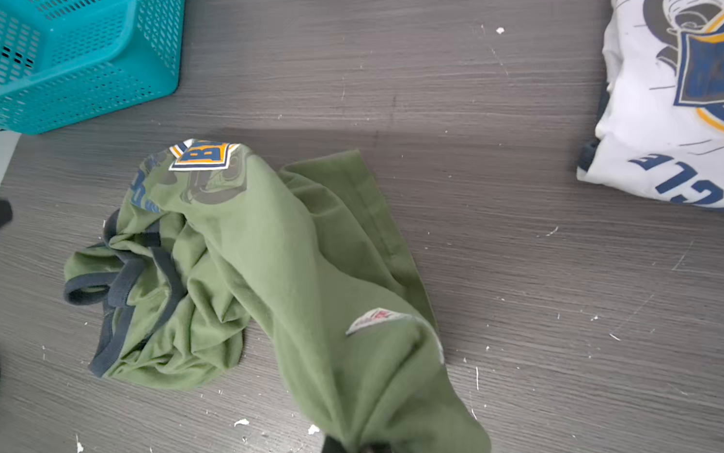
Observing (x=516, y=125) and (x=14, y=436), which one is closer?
(x=516, y=125)

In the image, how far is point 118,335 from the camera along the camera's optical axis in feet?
1.068

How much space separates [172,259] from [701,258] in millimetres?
452

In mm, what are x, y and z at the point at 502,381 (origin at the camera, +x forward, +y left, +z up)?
(265, -115, -120)

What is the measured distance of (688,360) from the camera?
0.236m

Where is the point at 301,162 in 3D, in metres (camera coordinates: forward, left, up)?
(0.341, 0.064, 0.062)

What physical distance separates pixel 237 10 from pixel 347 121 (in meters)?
0.256

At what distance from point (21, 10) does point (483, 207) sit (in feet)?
2.557

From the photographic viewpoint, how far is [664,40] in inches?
10.30

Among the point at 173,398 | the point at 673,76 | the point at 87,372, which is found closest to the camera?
the point at 673,76

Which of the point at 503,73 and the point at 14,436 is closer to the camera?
the point at 503,73

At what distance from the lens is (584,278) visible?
0.877 ft

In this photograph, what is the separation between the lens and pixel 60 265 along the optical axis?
0.445m

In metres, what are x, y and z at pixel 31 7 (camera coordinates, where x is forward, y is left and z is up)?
(0.538, 0.543, 0.339)

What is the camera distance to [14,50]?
20.86 inches

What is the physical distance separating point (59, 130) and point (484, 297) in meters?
0.661

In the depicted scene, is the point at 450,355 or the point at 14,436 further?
the point at 14,436

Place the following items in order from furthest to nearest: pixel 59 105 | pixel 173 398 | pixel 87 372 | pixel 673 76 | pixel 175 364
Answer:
pixel 59 105 → pixel 87 372 → pixel 173 398 → pixel 175 364 → pixel 673 76

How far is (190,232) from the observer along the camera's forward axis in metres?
0.316

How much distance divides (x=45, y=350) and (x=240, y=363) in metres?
0.297

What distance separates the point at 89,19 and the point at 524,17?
68.8 centimetres

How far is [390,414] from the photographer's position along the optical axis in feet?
0.280

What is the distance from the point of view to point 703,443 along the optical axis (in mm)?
223
